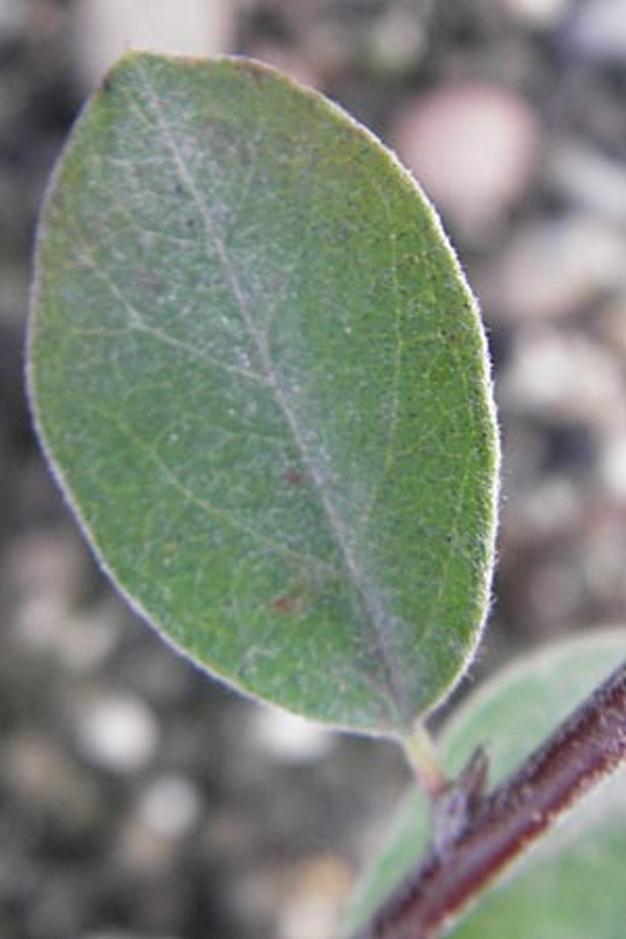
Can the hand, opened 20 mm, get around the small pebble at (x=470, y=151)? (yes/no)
yes
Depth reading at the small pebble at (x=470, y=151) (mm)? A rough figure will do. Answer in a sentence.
The depth at the small pebble at (x=470, y=151) is 157 mm.
